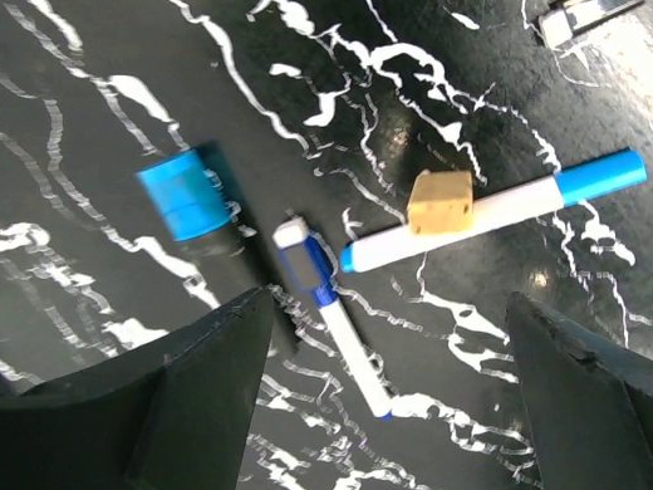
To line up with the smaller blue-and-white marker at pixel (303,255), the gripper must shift left.
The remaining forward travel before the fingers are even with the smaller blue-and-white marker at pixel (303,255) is 4.6 centimeters.
